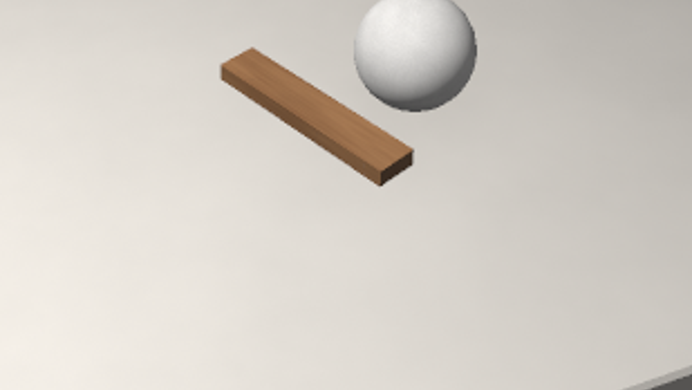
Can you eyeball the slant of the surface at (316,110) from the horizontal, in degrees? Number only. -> 1
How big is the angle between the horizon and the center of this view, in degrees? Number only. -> 43
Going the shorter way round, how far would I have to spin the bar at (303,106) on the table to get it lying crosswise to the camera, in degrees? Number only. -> 45
